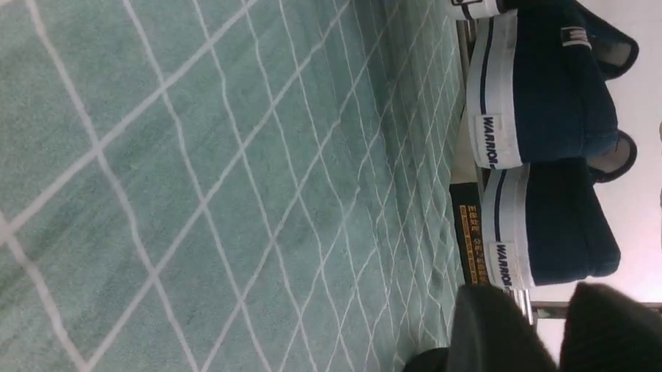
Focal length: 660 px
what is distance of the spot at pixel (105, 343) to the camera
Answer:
From the lens, the spot at pixel (105, 343) is about 22.3cm away.
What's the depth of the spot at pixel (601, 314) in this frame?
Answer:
The depth of the spot at pixel (601, 314) is 10.8cm.
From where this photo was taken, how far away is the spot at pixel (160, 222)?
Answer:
The distance between the camera and the spot at pixel (160, 222) comes out to 25.8cm.
